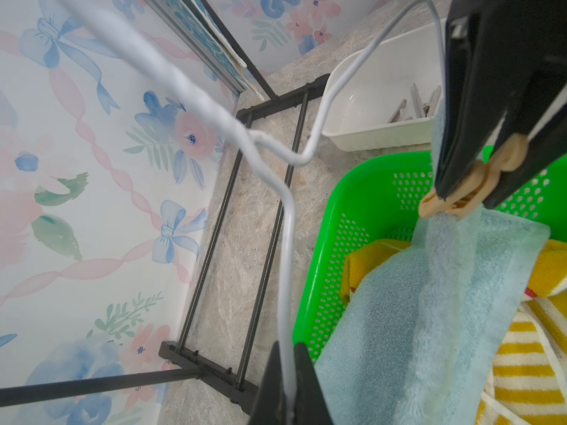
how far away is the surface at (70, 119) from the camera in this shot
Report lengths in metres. 0.478 metres
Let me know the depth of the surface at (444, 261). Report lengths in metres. 0.129 metres
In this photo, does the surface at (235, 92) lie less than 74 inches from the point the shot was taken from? yes
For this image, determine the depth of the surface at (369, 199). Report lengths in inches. 12.1 inches
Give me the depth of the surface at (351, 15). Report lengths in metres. 0.604 metres
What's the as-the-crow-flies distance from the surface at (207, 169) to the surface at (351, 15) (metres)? 0.534 metres
